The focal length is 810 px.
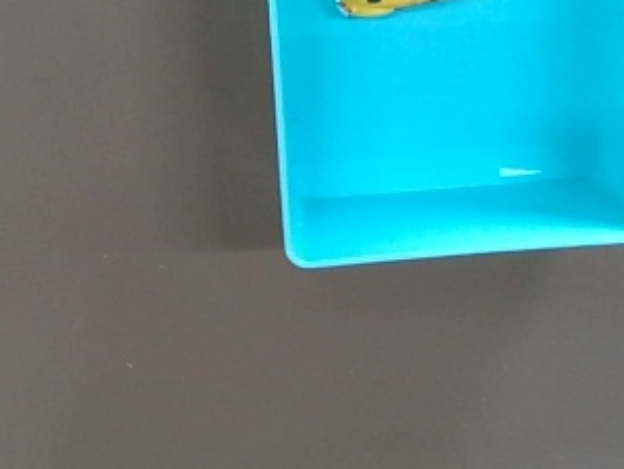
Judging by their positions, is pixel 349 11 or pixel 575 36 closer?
pixel 349 11

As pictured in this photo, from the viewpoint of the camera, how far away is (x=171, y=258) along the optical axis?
59.9 cm

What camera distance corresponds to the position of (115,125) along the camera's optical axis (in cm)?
56.0

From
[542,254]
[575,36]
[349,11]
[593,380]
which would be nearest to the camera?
[349,11]

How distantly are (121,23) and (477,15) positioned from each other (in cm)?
24.1

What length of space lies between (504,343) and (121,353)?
0.990 ft

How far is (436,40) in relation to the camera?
1.831ft

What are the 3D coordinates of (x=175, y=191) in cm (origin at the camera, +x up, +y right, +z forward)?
(3.1, -10.1, 58.2)

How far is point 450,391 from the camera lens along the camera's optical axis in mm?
659

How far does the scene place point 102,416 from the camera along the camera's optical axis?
643 mm

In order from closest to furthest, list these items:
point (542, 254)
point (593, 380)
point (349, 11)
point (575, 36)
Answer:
point (349, 11) < point (575, 36) < point (542, 254) < point (593, 380)

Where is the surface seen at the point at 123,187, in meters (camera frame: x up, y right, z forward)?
(0.034, -0.138, 0.577)

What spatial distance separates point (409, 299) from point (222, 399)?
0.555ft

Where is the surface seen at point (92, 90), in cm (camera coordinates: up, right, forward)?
(10.1, -15.4, 54.9)

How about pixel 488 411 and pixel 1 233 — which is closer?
pixel 1 233

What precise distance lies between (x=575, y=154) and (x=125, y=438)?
0.413 meters

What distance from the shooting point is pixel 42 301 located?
60.3 centimetres

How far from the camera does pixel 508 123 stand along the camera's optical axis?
1.912ft

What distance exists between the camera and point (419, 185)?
594mm

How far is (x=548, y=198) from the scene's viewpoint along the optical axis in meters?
0.567

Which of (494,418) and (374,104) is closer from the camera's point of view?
(374,104)

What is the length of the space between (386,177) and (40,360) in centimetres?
30.5

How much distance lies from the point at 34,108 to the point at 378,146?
0.246 metres
